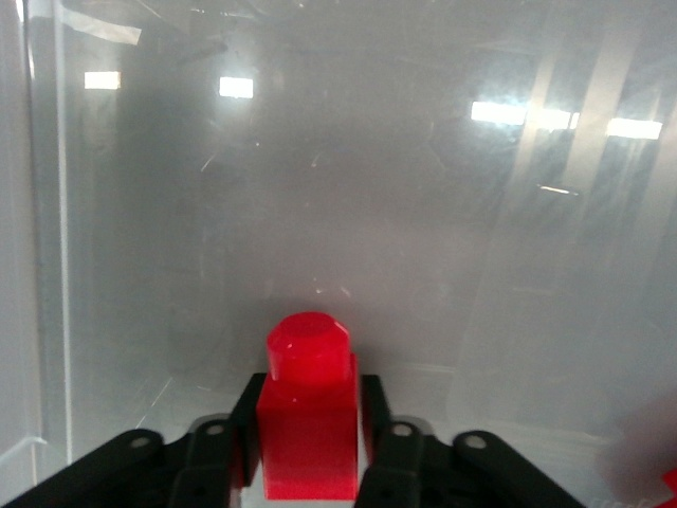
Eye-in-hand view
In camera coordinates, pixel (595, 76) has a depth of 121 millimetres.
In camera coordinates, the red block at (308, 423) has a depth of 125 millimetres.
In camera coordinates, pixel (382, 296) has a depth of 145 millimetres.
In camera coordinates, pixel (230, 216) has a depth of 140 millimetres.
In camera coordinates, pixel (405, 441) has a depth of 111 millimetres.
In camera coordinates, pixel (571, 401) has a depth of 154 millimetres.
